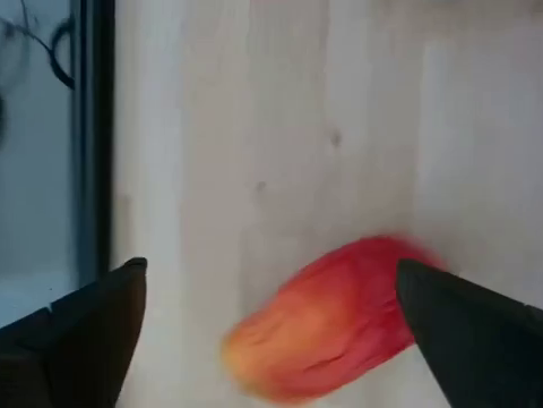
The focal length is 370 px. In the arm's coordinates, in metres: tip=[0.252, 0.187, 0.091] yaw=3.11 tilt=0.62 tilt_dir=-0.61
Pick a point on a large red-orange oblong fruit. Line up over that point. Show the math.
Large red-orange oblong fruit: pixel (327, 330)
Going straight down, the gripper lands at: (337, 245)
Error right in the picture ≈ 0.001 m
Error up in the picture ≈ -0.034 m
Picture right, in the arm's axes = (cos(yaw), sin(yaw)) = (cos(3.11), sin(3.11)) = (-1.000, 0.032)
Picture up, in the arm's axes = (-sin(yaw), cos(yaw)) = (-0.032, -1.000)
Move = error right · picture right + error up · picture up = 0.001 · (-1.000, 0.032) + (-0.034) · (-0.032, -1.000) = (0.000, 0.034) m
Goal = tip + move = (0.252, 0.187) + (0.000, 0.034) = (0.252, 0.221) m
Distance to move = √(0.000² + 0.034²) = 0.034 m
Lined up to begin with (within 0.02 m)? 0.034 ≥ 0.02, so no
